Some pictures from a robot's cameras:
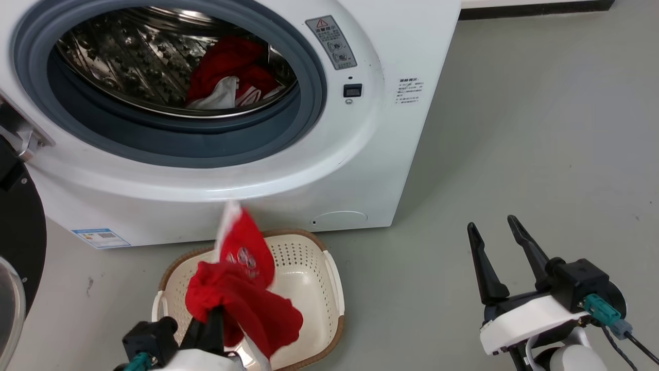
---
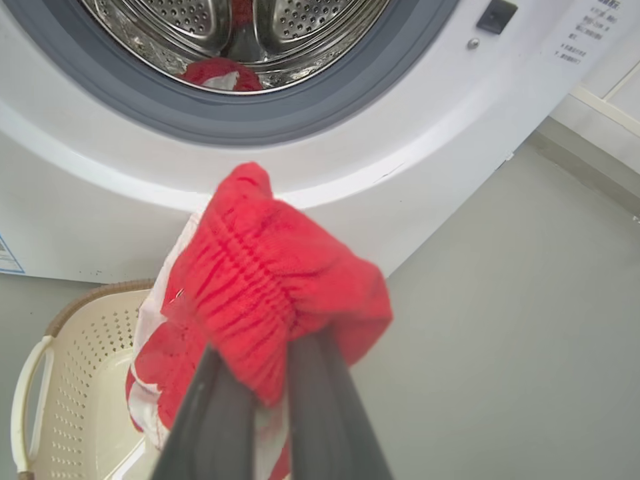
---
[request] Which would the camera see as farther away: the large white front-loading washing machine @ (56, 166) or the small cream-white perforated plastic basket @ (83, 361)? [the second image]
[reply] The small cream-white perforated plastic basket
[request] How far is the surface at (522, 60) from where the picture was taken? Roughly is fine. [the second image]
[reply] 27 cm
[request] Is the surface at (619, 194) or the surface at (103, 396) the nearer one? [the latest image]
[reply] The surface at (103, 396)
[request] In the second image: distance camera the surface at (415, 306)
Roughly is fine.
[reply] 69 cm
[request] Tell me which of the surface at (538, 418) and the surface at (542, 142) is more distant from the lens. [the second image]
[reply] The surface at (542, 142)
